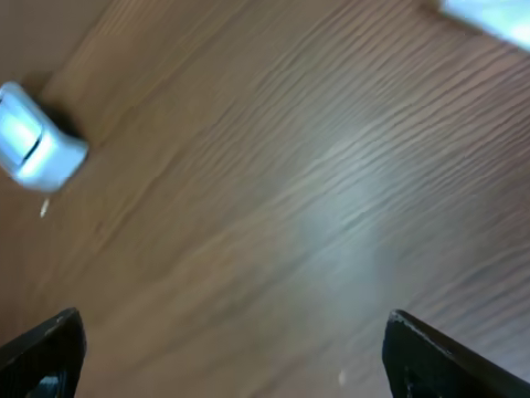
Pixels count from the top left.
sideways offset of the pale packet @ (529, 22) from fingertips ... Right: 0.250 m.
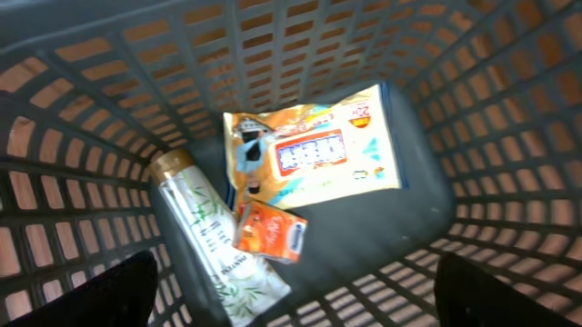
sideways offset of the orange-and-white snack pouch from fingertips ... Right: 0.025 m.
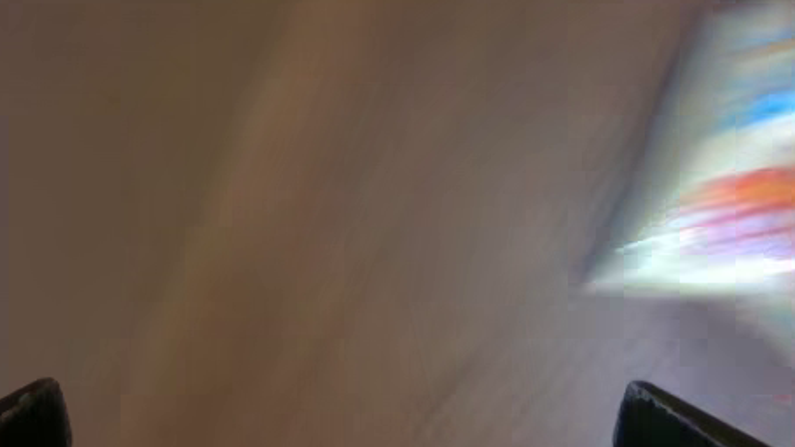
sideways offset of the blurred colourful packet @ (781, 173) from fingertips ... Right: 0.184 m.
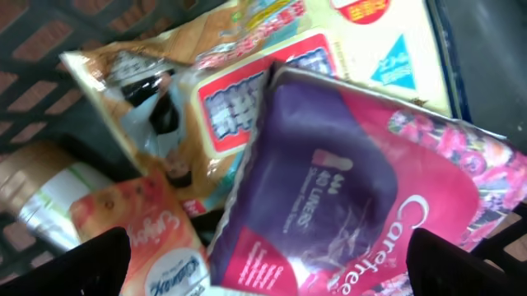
sideways offset of the orange packet @ (152, 234) from fingertips ... Left: 0.063 m.
